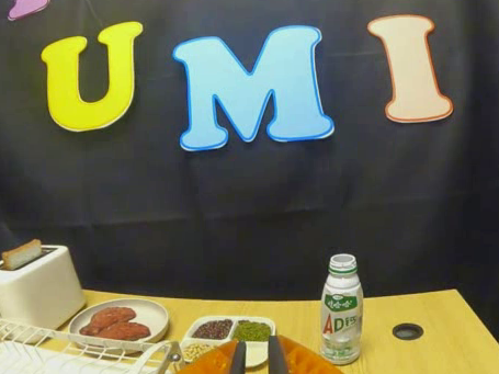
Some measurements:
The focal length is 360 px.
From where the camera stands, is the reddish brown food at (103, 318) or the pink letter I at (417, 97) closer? The reddish brown food is in front.
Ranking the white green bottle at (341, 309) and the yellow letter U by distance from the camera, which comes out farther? The yellow letter U, by depth.
